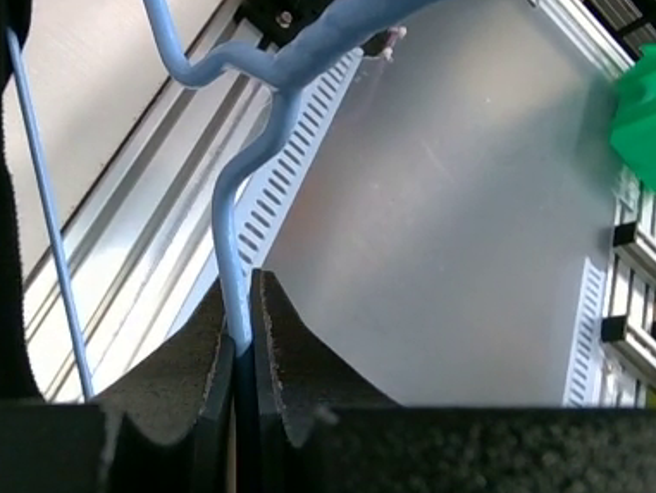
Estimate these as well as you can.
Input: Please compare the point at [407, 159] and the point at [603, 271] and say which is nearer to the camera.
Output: the point at [407, 159]
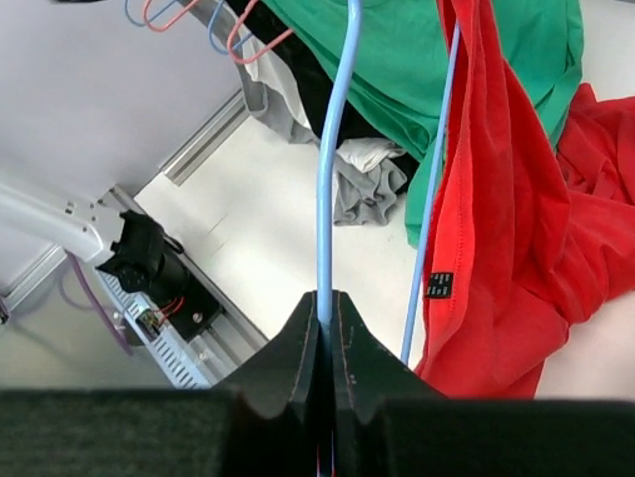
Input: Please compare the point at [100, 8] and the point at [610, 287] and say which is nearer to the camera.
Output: the point at [610, 287]
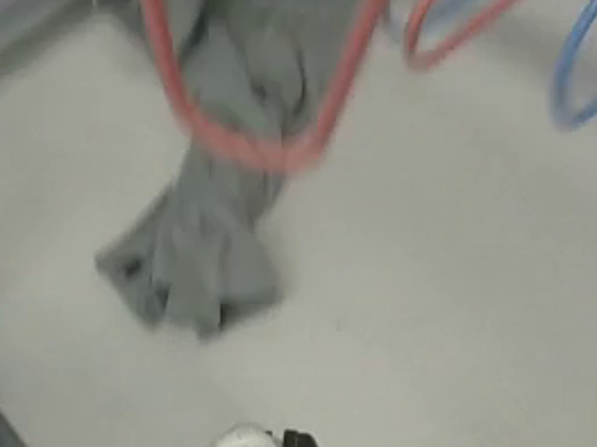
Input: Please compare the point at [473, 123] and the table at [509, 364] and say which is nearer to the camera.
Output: the table at [509, 364]
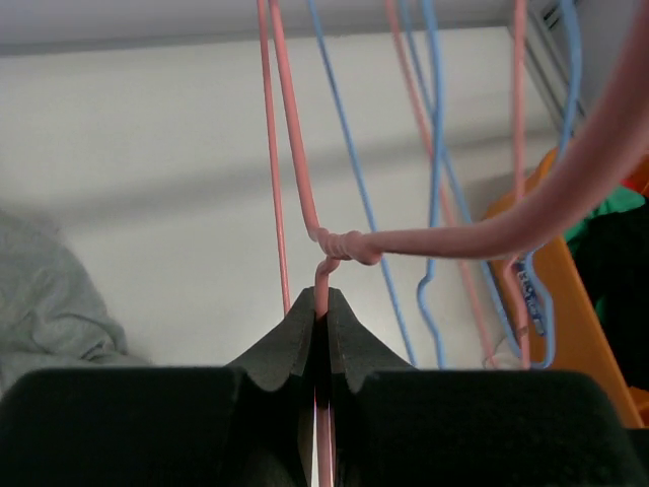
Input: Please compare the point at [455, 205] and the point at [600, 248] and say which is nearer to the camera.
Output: the point at [600, 248]
